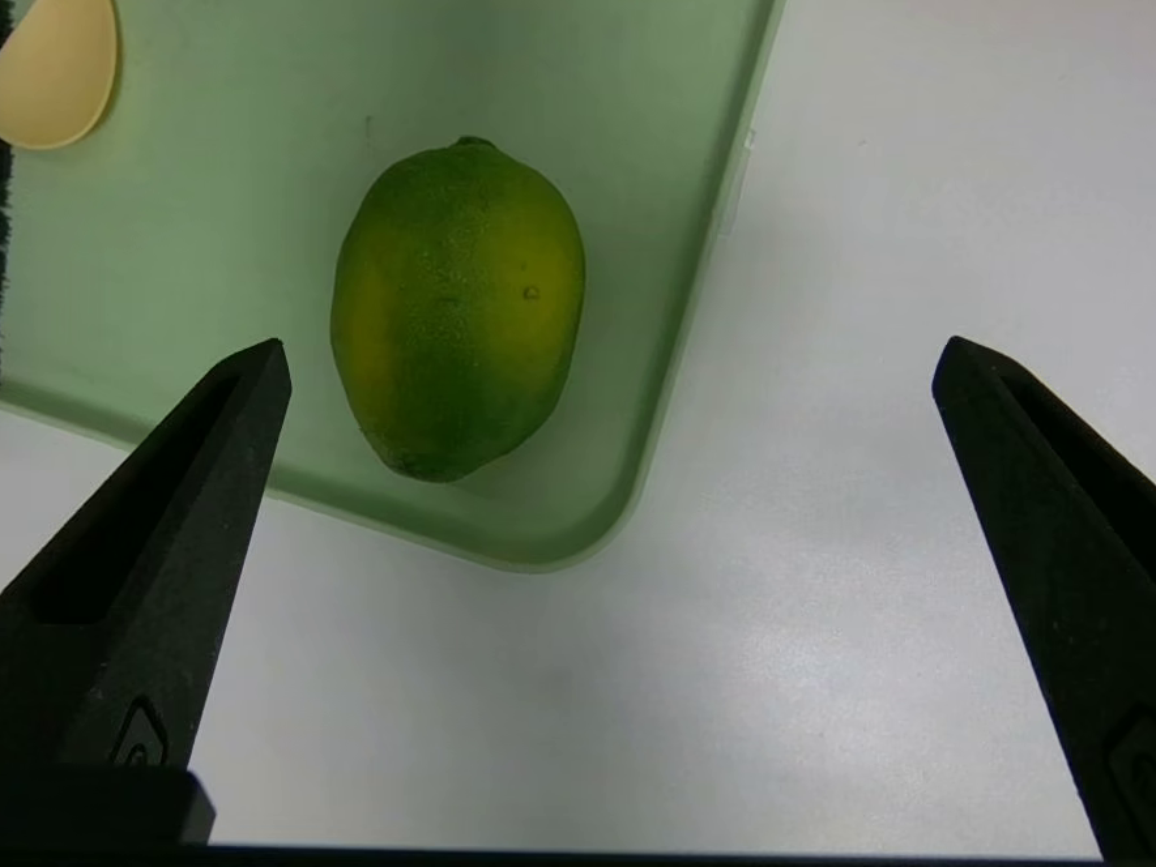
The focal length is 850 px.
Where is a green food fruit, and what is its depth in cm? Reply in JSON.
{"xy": [457, 304], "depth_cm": 18.7}
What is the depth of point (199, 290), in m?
0.262
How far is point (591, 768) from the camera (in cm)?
25.6
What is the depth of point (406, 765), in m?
0.263
